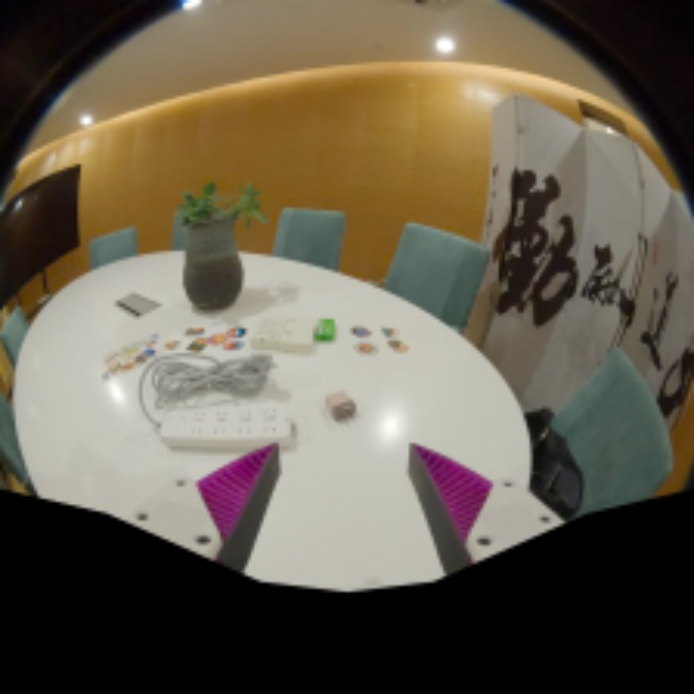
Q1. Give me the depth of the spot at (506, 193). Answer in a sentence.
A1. Measured from the camera, the spot at (506, 193) is 95.4 centimeters away.

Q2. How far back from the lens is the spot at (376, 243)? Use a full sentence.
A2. The distance between the camera and the spot at (376, 243) comes out to 257.6 centimeters.

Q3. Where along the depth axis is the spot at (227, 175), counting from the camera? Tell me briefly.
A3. The spot at (227, 175) is at a depth of 249.1 centimeters.

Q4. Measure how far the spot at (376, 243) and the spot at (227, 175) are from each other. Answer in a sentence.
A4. The vector from the spot at (376, 243) to the spot at (227, 175) has a length of 197.4 centimeters.

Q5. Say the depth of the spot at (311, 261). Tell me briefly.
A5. The depth of the spot at (311, 261) is 159.6 centimeters.

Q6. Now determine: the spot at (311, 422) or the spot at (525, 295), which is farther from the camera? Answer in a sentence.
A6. Between the spot at (311, 422) and the spot at (525, 295), the greater distance from the camera belongs to the spot at (525, 295).

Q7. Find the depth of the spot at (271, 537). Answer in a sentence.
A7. The distance between the lens and the spot at (271, 537) is 27.6 centimeters.

